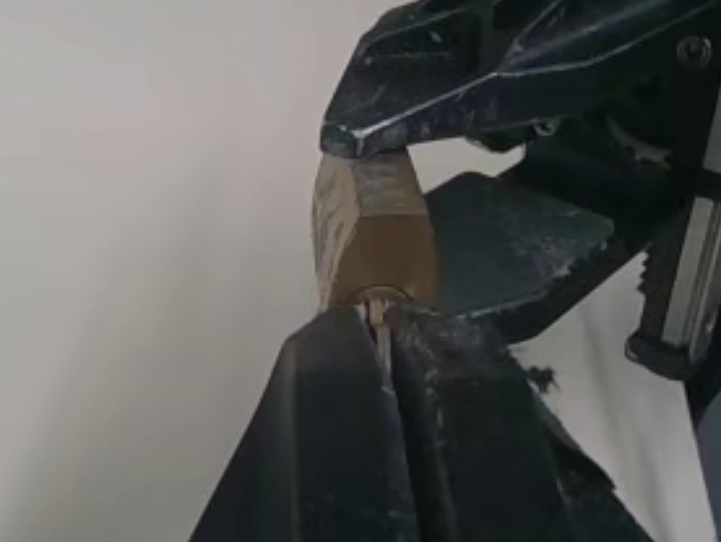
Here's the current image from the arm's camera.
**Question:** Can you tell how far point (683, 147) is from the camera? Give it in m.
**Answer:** 0.163 m

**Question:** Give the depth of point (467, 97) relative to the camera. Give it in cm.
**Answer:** 12.0 cm

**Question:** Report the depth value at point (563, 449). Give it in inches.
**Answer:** 2.9 in

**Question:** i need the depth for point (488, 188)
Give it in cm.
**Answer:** 17.1 cm

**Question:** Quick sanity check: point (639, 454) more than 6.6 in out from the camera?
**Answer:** Yes

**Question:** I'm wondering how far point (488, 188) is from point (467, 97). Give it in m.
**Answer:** 0.052 m

